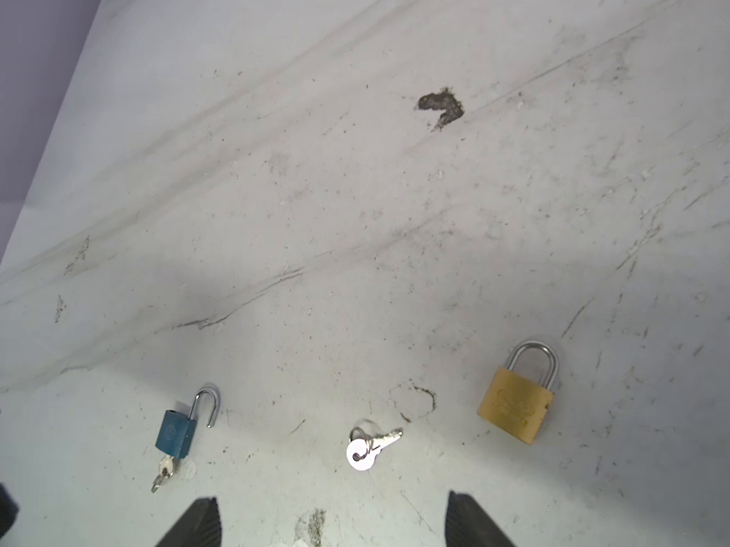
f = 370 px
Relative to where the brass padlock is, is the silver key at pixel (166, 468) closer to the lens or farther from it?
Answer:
Farther.
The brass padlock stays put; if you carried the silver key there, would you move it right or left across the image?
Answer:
Right.
